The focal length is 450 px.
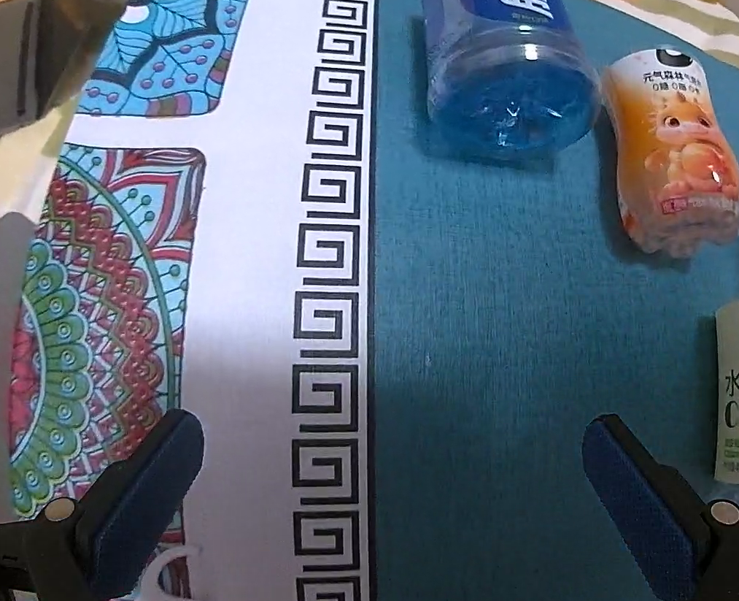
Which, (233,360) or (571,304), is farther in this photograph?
(571,304)

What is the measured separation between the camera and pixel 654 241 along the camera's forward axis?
0.527 ft

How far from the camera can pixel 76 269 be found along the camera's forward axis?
0.14m

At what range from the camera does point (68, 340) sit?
13.1cm

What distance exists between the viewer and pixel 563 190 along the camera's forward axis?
181mm

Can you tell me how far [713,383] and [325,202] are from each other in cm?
20.2

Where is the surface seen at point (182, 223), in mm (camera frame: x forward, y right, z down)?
(152, -68, -27)

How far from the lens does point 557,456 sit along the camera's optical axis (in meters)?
0.15

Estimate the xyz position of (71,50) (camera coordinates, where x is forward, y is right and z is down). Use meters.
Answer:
(0.319, -0.297, -0.239)

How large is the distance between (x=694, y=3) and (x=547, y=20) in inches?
33.19

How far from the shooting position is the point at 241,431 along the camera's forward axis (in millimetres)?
140

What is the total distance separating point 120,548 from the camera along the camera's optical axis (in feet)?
0.21

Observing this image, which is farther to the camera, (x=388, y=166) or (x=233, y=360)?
(x=388, y=166)

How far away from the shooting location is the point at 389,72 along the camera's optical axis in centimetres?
18.1

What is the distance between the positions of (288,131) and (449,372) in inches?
4.33

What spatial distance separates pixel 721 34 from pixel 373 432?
907 millimetres
